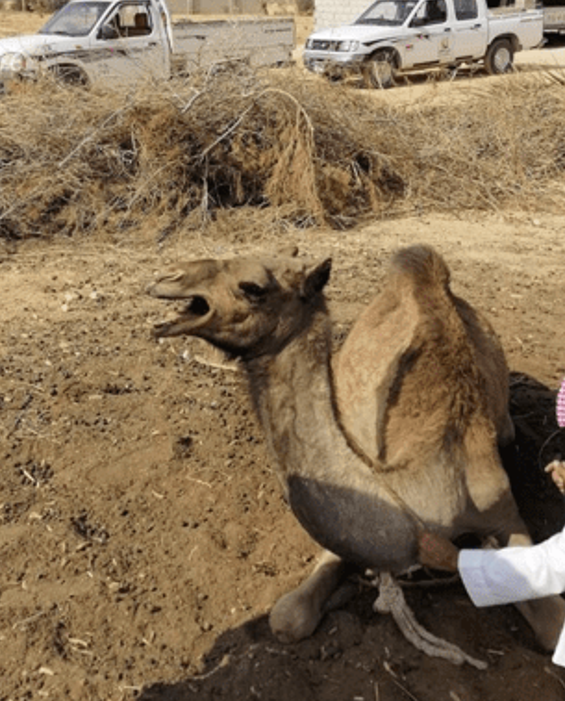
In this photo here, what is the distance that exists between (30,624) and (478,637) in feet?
6.10

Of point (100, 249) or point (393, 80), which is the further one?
point (393, 80)

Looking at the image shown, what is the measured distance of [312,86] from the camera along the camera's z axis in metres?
10.7

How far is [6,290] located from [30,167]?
2.24 metres

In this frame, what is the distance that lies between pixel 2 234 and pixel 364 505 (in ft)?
21.1

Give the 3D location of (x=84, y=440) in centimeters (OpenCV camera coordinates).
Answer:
(-108, 49, 494)

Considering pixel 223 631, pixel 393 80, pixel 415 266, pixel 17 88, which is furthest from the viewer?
pixel 393 80

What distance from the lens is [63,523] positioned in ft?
14.2

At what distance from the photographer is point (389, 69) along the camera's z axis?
18.7 metres

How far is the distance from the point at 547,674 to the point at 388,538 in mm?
818

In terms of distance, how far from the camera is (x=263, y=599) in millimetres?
3997

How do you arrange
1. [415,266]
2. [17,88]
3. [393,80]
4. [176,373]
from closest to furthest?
[415,266], [176,373], [17,88], [393,80]

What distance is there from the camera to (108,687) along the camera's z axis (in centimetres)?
349

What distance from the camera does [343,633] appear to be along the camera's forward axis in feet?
12.4

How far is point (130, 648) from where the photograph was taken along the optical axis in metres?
3.68

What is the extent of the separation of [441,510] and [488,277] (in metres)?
4.56

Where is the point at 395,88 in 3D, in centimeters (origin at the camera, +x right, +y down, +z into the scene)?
(232, -544, 1945)

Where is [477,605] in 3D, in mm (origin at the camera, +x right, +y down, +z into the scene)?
(756, 996, 3653)

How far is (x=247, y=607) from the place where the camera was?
395 centimetres

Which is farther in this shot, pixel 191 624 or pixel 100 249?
pixel 100 249

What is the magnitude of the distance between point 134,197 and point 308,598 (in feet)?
20.7

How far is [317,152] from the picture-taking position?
33.5 ft

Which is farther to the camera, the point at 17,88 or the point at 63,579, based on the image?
the point at 17,88
